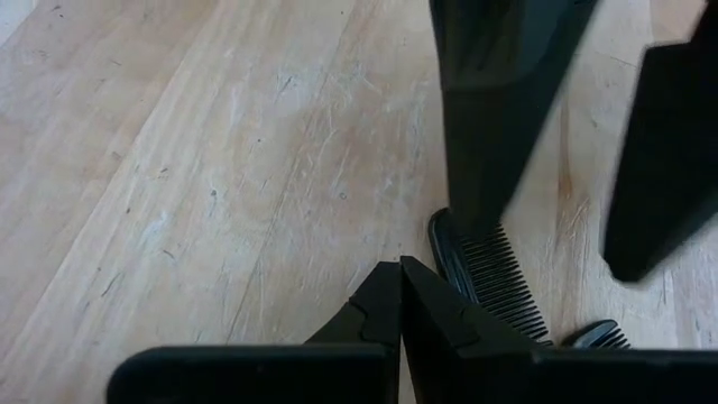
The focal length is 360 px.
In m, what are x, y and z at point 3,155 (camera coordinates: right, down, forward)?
(-0.121, -0.017, 0.122)

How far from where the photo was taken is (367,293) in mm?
79

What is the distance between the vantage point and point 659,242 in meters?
0.087

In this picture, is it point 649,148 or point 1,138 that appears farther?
point 1,138

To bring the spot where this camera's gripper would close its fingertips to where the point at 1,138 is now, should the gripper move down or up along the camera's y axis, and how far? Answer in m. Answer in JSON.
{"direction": "up", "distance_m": 0.042}

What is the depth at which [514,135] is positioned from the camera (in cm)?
7.4

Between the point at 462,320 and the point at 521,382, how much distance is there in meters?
0.029

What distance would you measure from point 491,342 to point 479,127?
4.0 centimetres

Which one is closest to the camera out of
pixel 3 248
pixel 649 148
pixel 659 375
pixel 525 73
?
pixel 659 375

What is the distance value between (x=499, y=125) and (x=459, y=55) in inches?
0.61

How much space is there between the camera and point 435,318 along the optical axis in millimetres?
68

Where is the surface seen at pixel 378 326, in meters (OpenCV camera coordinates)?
(0.003, 0.021, 0.065)

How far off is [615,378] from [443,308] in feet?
0.125

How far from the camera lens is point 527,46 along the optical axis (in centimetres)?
6.3

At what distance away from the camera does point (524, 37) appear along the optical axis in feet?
0.202

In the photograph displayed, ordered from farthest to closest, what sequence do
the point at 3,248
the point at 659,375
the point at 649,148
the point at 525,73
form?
the point at 3,248 > the point at 649,148 > the point at 525,73 > the point at 659,375

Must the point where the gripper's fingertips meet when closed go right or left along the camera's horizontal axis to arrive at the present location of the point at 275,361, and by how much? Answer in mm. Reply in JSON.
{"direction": "left", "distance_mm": 19}

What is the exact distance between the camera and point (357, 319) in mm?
67

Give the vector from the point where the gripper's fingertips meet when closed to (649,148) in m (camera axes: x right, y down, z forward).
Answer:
(0.059, -0.033, -0.022)

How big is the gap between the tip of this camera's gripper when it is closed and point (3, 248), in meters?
0.124

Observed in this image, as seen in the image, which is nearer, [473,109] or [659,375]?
[659,375]

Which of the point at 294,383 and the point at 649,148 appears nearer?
the point at 294,383

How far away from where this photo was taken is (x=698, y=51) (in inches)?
3.41

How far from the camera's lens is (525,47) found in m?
0.063

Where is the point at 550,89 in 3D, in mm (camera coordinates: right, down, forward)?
(37, -23, 71)
